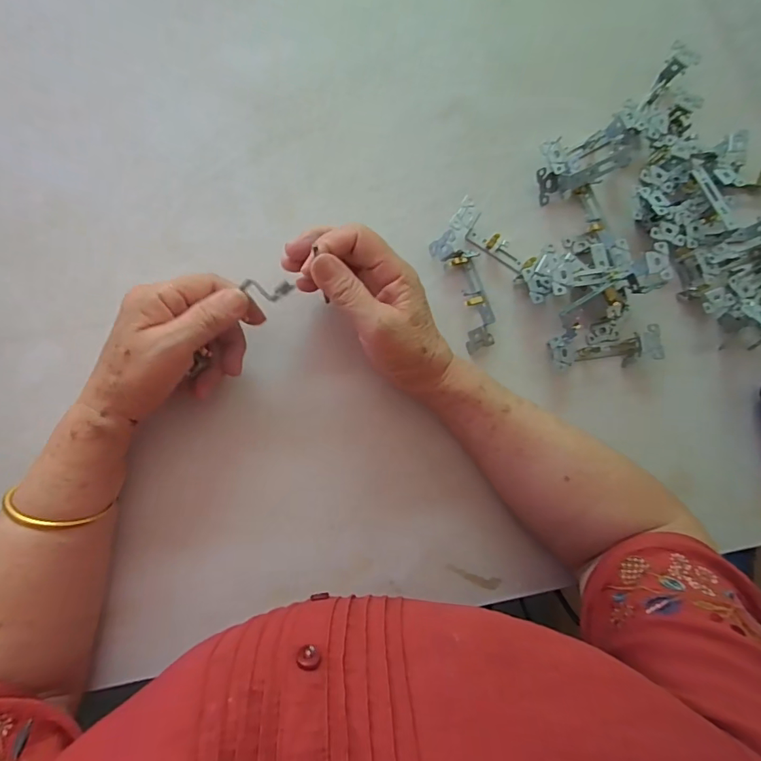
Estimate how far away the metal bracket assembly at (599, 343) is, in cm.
40.1
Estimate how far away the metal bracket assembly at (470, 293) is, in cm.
39.3
